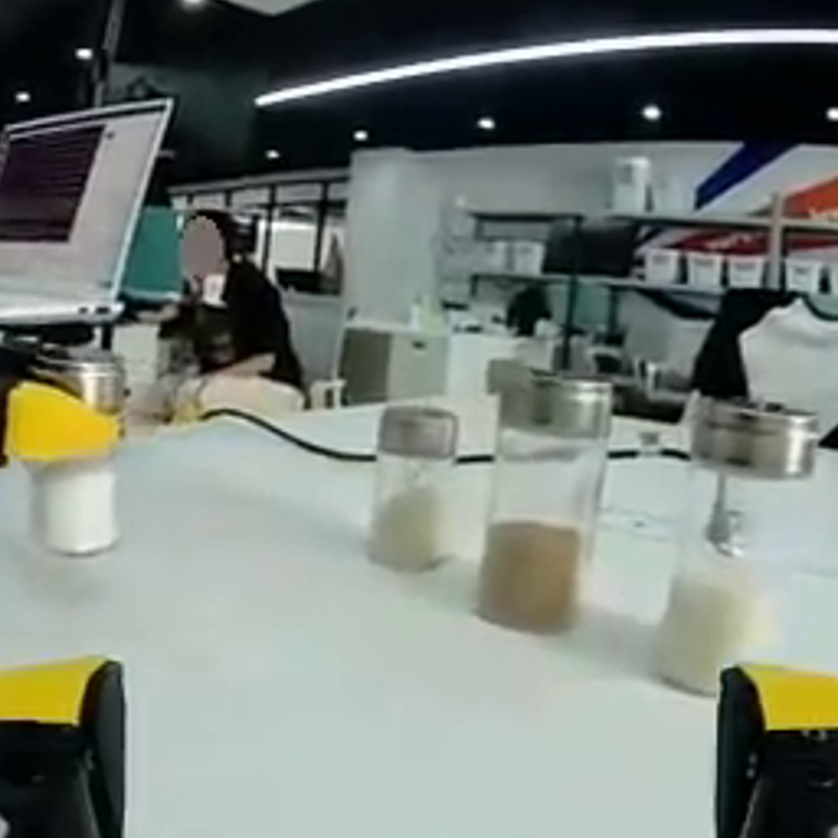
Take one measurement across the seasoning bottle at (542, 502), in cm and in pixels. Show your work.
Physical span ≈ 5.2 cm
Edges: (491, 496), (599, 509)
Apparent span = √((599 - 491)² + (509 - 496)²) = 109 px
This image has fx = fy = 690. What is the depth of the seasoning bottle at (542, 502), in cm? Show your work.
Depth = focal length · physical span / apparent span = 690 · 5.2 / 109 = 32.9 cm
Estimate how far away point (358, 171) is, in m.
5.755
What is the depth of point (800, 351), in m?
1.079
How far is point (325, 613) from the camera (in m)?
0.319
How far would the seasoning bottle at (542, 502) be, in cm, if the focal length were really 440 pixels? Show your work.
Depth = focal length · physical span / apparent span = 440 · 5.2 / 109 = 21.0 cm
